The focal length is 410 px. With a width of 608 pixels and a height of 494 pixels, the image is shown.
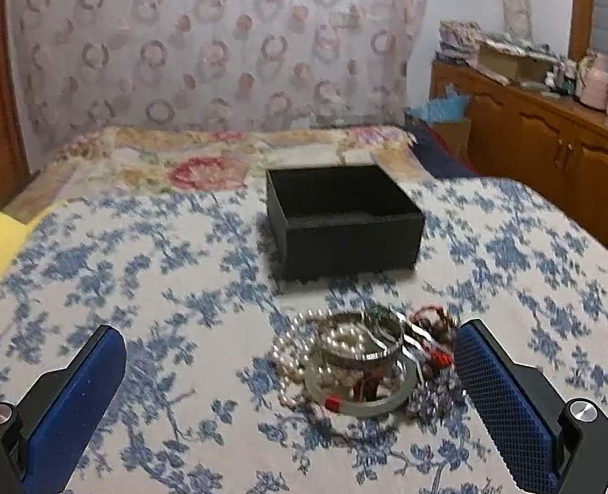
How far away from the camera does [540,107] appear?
1456 millimetres

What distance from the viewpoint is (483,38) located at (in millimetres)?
1697

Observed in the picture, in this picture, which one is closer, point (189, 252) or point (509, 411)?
point (509, 411)

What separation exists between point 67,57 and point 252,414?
7.307 ft

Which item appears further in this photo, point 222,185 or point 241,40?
point 241,40

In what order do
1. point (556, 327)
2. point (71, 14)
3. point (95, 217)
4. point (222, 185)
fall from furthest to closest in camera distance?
point (71, 14), point (222, 185), point (95, 217), point (556, 327)

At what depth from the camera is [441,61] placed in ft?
7.026

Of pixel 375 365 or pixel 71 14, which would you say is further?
pixel 71 14

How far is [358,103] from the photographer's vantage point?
2252 mm

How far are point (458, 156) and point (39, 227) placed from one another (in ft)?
6.622

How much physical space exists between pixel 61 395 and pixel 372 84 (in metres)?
2.380

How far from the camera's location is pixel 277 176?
43.4cm

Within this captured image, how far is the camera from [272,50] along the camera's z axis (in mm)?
2002

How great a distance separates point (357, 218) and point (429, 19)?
2.183 m

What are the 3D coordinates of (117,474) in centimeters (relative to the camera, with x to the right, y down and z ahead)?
(-10.6, 13.6, 19.4)

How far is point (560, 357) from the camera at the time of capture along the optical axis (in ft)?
0.915

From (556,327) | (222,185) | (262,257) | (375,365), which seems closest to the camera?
(375,365)

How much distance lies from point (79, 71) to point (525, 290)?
7.365ft

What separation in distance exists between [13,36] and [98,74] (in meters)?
0.582

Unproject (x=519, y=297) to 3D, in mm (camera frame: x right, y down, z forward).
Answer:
(203, 51, 346)

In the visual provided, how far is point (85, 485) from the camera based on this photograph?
0.183m

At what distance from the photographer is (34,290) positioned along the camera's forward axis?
32.2 centimetres

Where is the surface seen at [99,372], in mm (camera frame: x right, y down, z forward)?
(-51, 33, 91)
